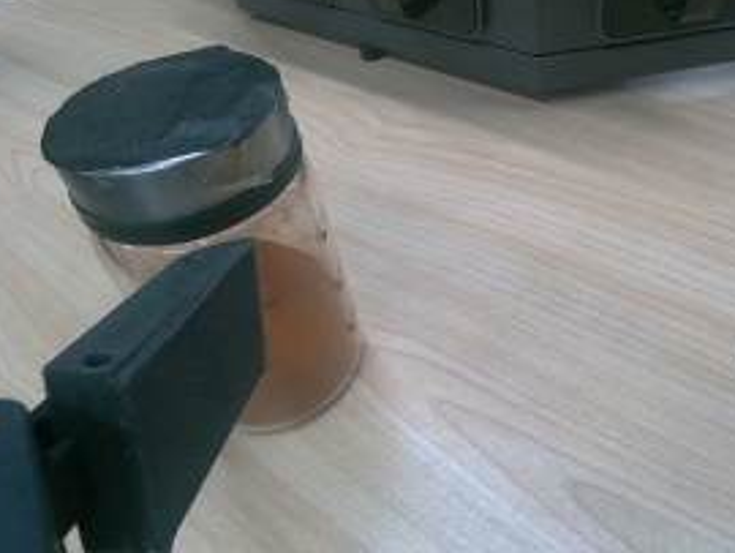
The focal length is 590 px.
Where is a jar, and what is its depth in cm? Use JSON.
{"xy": [170, 145], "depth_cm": 12.9}
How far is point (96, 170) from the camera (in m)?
0.13
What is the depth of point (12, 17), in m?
0.48
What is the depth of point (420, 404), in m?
0.20
